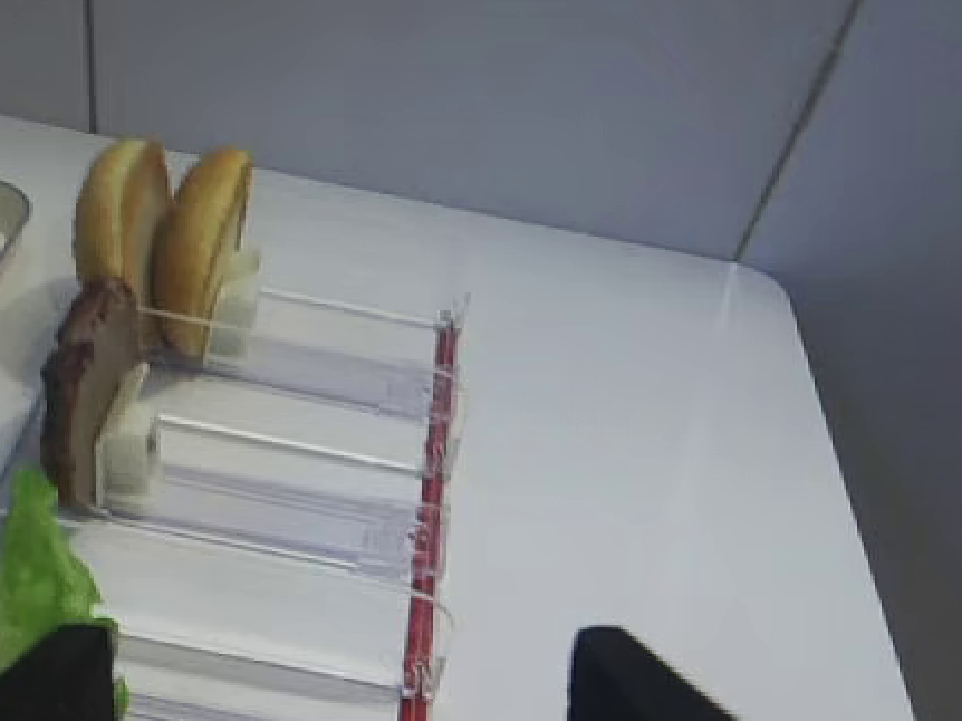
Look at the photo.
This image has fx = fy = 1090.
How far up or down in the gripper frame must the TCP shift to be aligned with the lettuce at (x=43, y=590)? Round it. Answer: Move 8 cm down.
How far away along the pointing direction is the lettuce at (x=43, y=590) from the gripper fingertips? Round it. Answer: 17 cm along the approach axis.
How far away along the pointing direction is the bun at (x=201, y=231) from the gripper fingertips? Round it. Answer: 37 cm along the approach axis.
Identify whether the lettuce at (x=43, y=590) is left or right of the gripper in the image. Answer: Pretty sure it's left.
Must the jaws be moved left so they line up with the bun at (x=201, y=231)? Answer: Yes
